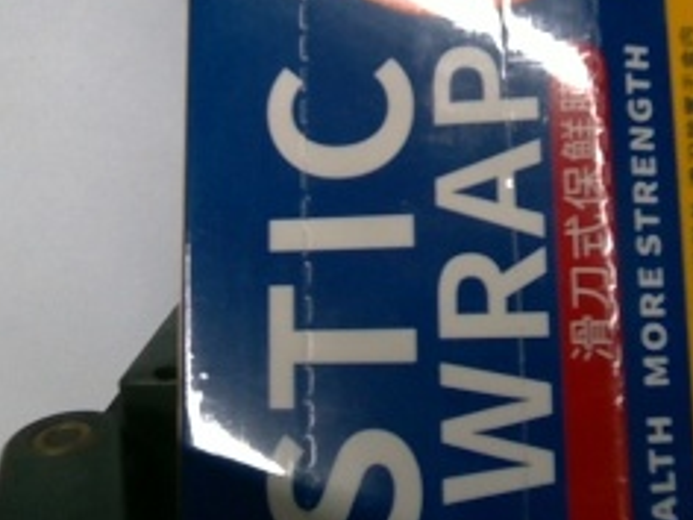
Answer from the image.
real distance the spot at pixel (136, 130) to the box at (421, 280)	0.09 metres
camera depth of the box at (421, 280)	0.05 metres
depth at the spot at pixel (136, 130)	0.12 metres
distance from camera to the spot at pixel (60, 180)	0.12 metres
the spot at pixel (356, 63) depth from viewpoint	0.06 metres
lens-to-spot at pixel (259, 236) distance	0.06 metres
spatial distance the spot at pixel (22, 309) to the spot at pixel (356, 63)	0.09 metres
